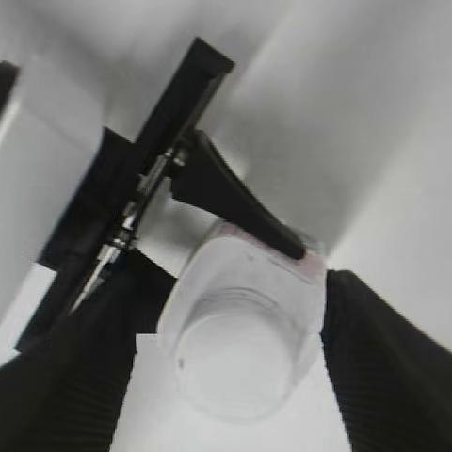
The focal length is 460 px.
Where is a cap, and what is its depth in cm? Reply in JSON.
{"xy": [238, 362], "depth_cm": 14.3}
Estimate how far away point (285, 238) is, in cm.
20.2
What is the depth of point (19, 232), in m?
0.11
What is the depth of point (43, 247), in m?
0.12
